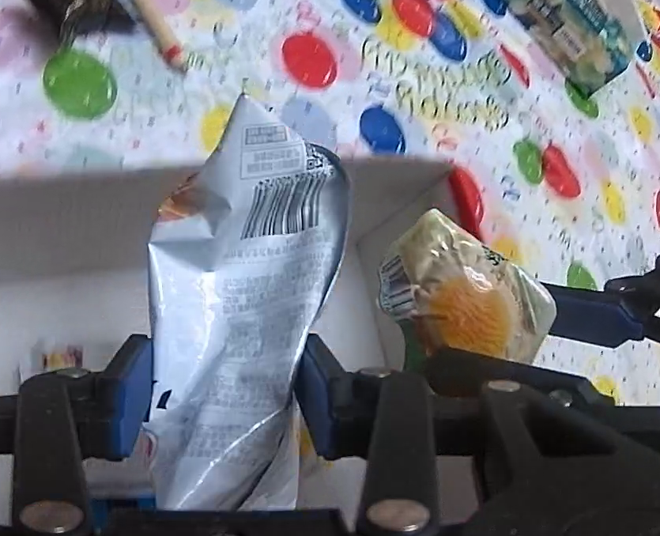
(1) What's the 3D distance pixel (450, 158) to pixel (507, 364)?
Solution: approximately 29.1 cm
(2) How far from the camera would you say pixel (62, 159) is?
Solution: approximately 30.5 cm
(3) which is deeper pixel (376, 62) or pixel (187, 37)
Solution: pixel (376, 62)
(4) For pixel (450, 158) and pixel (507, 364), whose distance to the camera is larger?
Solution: pixel (450, 158)
